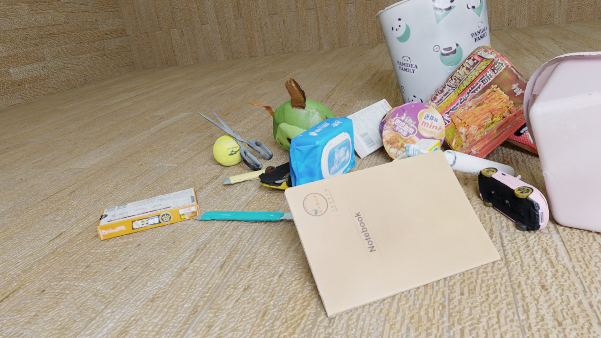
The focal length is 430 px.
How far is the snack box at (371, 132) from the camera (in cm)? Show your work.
Opposite edges: (385, 99), (361, 158)
Real span across the line of sight ≈ 13.0 cm
Span in pixels = √((385 - 361)² + (158 - 99)²) = 64 px
Depth = focal length · real span / span in pixels = 430 · 13.0 / 64 = 87.3 cm
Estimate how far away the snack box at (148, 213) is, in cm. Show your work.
Opposite edges: (97, 226), (197, 202)
Real span across the line of sight ≈ 16.7 cm
Span in pixels = √((197 - 97)² + (226 - 202)²) = 103 px
Depth = focal length · real span / span in pixels = 430 · 16.7 / 103 = 69.7 cm
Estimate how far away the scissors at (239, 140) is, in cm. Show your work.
Opposite edges: (200, 113), (258, 170)
Real span across the line of sight ≈ 16.3 cm
Span in pixels = √((258 - 200)² + (170 - 113)²) = 81 px
Depth = focal length · real span / span in pixels = 430 · 16.3 / 81 = 86.5 cm
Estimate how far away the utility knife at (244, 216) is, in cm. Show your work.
Opposite edges: (196, 216), (292, 216)
Real span across the line of sight ≈ 14.3 cm
Span in pixels = 292 - 196 = 96 px
Depth = focal length · real span / span in pixels = 430 · 14.3 / 96 = 64.1 cm
